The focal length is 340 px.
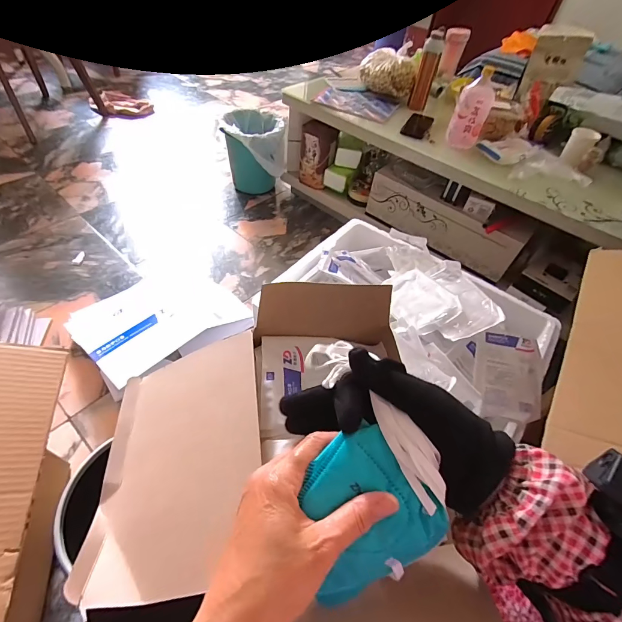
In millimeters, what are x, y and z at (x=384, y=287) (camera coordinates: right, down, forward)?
(87, -27, 405)

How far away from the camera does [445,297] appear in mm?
718

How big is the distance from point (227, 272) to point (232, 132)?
1.752 ft

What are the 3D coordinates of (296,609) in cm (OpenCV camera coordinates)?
(-0.9, 17.8, 20.2)

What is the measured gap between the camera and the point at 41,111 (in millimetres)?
1777

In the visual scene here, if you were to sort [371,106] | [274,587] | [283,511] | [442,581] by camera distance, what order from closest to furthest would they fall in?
1. [274,587]
2. [283,511]
3. [442,581]
4. [371,106]

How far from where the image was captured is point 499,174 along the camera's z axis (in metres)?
0.980

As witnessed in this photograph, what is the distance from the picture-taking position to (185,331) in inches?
36.50

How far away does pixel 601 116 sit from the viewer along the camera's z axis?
0.980 meters

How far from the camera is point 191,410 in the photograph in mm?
429

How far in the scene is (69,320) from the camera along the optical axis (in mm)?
984

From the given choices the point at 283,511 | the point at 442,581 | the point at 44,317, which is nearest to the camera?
the point at 283,511

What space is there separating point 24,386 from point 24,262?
3.231 ft

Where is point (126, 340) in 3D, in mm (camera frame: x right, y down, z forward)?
(-487, 79, 892)

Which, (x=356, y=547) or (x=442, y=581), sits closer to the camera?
(x=356, y=547)

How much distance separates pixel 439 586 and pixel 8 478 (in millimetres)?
442

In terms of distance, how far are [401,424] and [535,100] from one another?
1187 millimetres

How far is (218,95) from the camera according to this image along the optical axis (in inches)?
80.98

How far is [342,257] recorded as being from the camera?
0.844 m

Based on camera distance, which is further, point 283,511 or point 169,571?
point 169,571

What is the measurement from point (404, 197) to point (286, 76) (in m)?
1.802

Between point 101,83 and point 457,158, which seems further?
point 101,83

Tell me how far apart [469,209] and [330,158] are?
54.6cm
